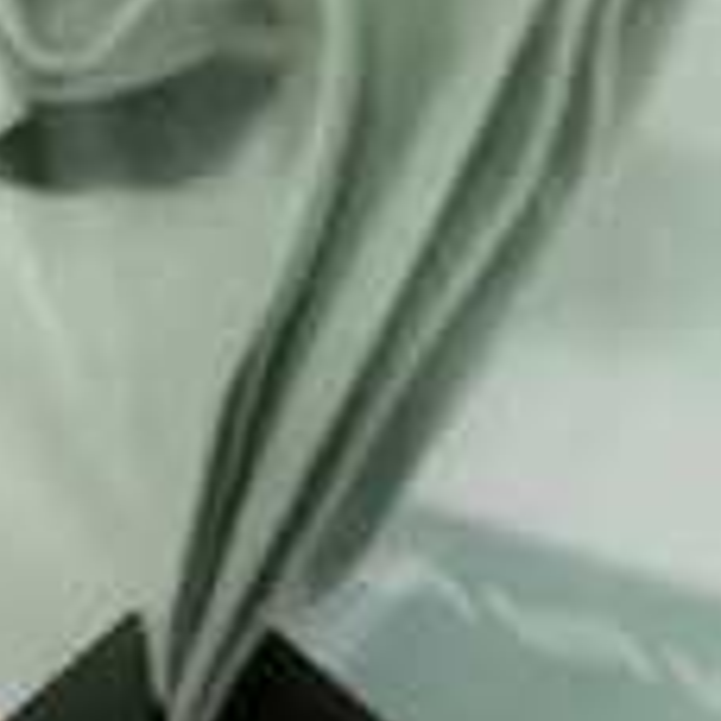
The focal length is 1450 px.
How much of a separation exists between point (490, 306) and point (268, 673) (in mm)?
99

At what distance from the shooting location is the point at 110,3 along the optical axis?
0.24m

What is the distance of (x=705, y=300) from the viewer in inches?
9.20

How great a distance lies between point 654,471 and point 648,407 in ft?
0.04

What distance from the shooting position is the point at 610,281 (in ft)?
0.79

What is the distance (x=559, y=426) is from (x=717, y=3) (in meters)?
0.08

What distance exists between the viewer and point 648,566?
0.27m

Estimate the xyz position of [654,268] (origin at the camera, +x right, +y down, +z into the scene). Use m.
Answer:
(0.045, -0.014, 0.234)

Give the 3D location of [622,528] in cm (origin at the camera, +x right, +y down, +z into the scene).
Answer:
(4.6, 3.0, 26.3)

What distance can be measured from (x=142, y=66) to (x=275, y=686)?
131 millimetres

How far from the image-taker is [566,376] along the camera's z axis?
0.25 m

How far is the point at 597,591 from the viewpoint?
0.896 ft

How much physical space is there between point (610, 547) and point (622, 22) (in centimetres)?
9.7

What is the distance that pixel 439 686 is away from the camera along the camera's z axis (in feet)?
0.99

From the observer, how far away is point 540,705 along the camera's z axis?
11.53 inches

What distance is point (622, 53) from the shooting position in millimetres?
218

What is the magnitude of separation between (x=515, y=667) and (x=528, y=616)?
1.4 centimetres

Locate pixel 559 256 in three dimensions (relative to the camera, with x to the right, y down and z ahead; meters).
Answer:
(0.032, -0.017, 0.239)
